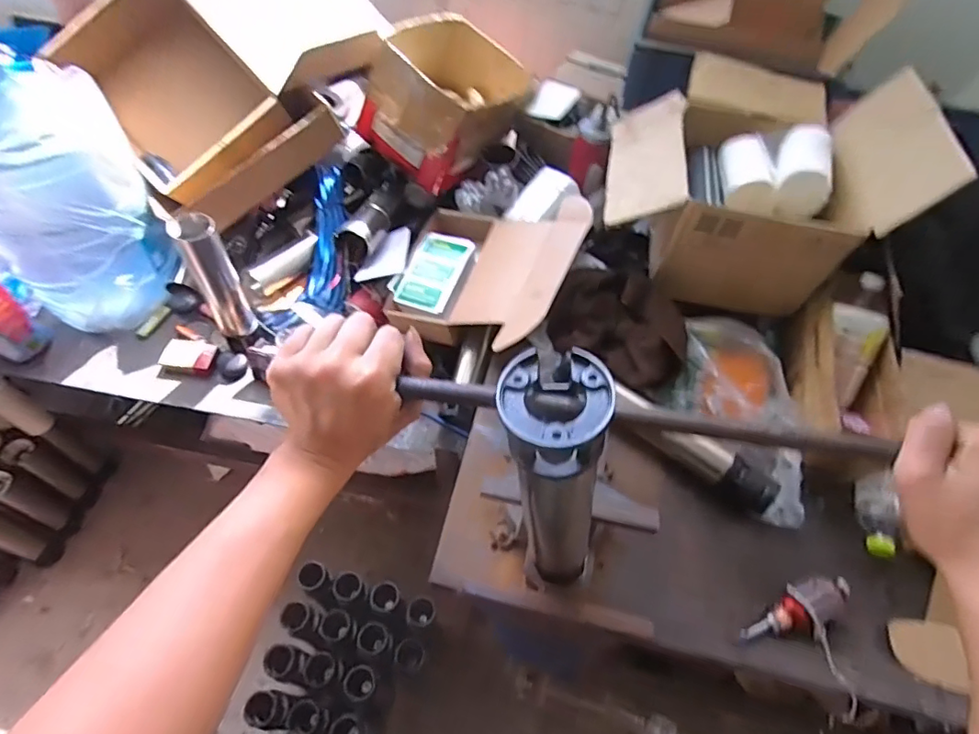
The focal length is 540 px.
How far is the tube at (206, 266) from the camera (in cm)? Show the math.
Opposite edges: (182, 211), (248, 336)
True size ≈ 24.6 cm
Size in the image = √((248 − 182)² + (336 − 211)²) = 141 px
Depth = focal length × true size ÷ size in the image = 540 × 24.6 ÷ 141 = 94.2 cm
